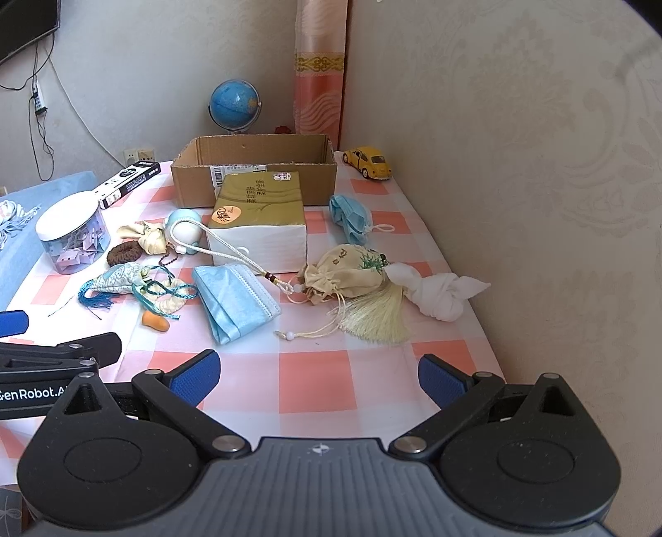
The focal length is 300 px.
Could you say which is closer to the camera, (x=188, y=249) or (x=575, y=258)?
(x=575, y=258)

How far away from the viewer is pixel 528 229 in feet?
0.706

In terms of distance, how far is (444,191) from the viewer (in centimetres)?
35.4

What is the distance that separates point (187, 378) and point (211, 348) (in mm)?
153

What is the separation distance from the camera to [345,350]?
250 millimetres

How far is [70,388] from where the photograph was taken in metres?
0.063

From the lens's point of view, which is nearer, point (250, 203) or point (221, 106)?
point (250, 203)

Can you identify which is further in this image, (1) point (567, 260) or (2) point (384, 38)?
(2) point (384, 38)

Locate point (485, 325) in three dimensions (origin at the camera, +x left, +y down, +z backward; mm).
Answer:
(-168, 43, -279)

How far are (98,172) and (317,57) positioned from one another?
4.115 feet

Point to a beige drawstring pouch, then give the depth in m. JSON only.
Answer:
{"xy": [347, 277], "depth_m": 0.271}

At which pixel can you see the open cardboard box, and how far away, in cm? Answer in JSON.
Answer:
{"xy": [316, 184], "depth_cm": 39.8}

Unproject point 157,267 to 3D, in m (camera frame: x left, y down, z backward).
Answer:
(0.175, -0.016, -0.299)

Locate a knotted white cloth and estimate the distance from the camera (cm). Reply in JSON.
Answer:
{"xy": [438, 293], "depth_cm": 26.4}

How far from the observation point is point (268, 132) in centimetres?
127.8

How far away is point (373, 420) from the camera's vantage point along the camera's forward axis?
0.202 m

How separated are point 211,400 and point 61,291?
26.3 centimetres

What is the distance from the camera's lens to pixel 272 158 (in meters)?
0.490

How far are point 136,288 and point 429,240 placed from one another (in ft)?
1.136

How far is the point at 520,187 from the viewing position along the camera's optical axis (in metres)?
0.219
